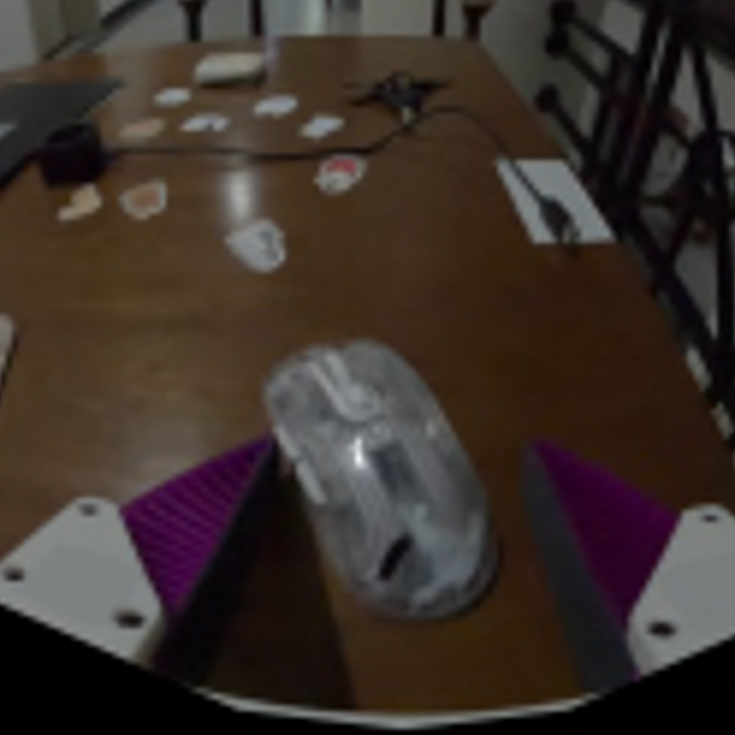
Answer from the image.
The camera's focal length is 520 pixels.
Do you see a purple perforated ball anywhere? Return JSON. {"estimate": false}
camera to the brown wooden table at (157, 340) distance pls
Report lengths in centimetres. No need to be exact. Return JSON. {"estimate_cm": 25}
